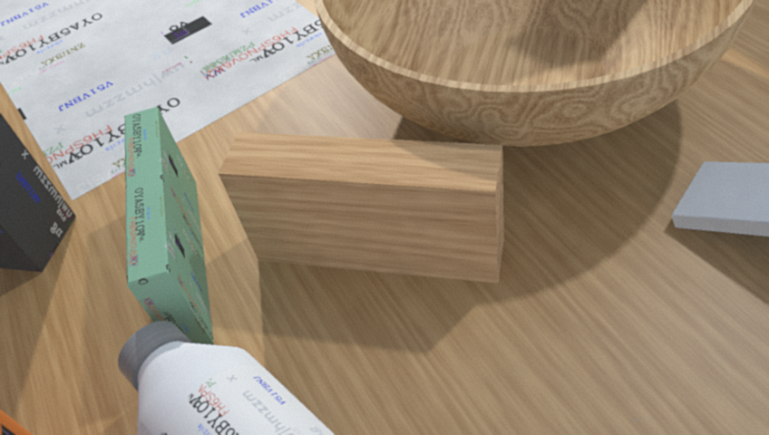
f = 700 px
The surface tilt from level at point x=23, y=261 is 90°.
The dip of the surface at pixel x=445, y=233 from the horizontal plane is 90°.
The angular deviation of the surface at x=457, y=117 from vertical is 13°.
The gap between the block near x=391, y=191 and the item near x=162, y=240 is 2.8 centimeters.
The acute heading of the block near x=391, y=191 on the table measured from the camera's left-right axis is 12°.
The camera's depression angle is 49°.
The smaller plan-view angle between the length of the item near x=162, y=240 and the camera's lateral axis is 75°.
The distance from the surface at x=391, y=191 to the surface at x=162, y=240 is 10.3 centimeters.
